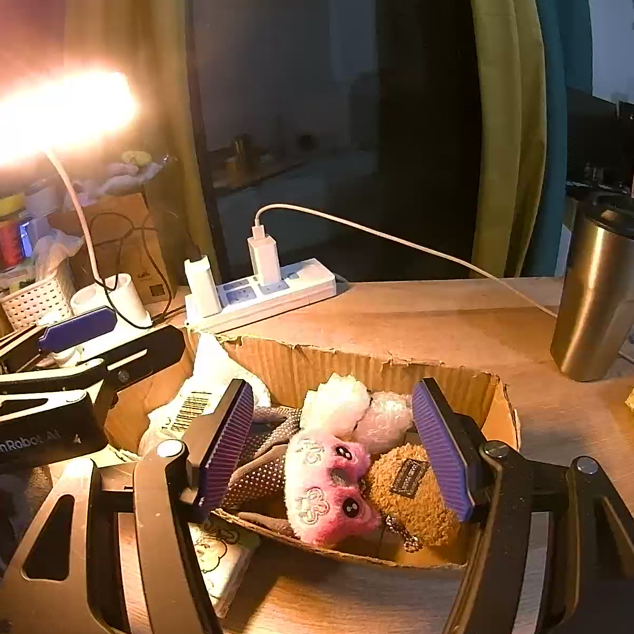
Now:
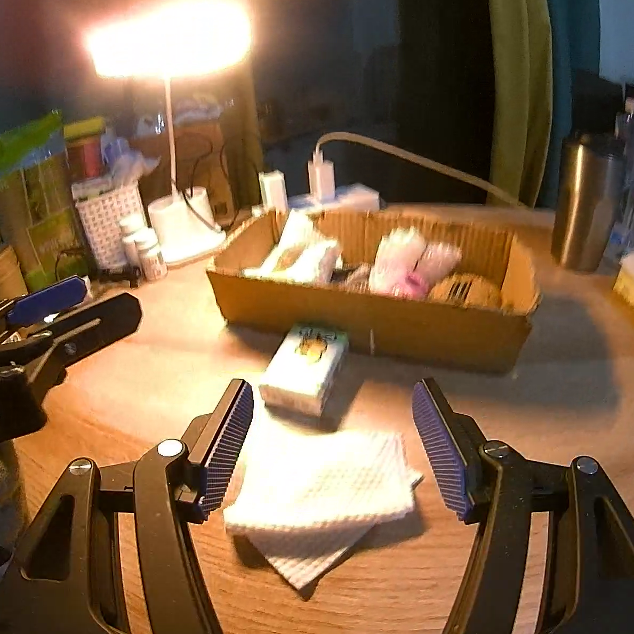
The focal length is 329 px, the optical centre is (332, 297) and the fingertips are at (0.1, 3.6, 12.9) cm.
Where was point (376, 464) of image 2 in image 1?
out of view
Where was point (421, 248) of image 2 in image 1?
[361, 408]
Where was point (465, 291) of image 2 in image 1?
[417, 480]
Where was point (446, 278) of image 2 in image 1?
[395, 448]
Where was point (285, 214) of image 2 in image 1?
[197, 334]
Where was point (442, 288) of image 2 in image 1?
[387, 467]
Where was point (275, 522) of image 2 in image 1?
out of view
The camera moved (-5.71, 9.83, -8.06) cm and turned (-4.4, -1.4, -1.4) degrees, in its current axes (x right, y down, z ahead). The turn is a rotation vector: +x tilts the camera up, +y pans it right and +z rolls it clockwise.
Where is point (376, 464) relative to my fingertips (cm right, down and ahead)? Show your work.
Same point in image 1: out of view, so can't triangulate
Depth by eye ≈ 17.8 cm
Right of the camera ≈ 2.6 cm
Down from the camera ≈ 10.0 cm
Offset = (right, down, depth) − fingertips = (2.6, 10.0, 17.8) − (0.1, 3.6, 12.9) = (2.5, 6.4, 4.9) cm
Between the fingers? no
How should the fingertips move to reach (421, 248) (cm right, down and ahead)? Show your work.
Same point in image 1: (361, 408)
Lens distortion: small
Without the rotation = (361, 408) rotated by (4.4, 1.4, 1.4) degrees = (366, 381)
Parallax in y = 381 − 248 = 133 px
Pixels from centre = 381 − 297 = 84 px
Depth = (focal length × move down − pixels from centre × move ahead) ÷ parallax = (329 × 9.83 − 84 × (-8.06)) ÷ 133 = (3234.07 − (-677.04)) ÷ 133 = 3911.11 ÷ 133 = 29.4 cm
Right of the camera ≈ 8.2 cm
Down from the camera ≈ -4.5 cm
Offset = (right, down, depth) − fingertips = (8.2, -4.5, 29.4) − (0.1, 3.6, 12.9) = (8.1, -8.1, 16.5) cm
Between the fingers? no
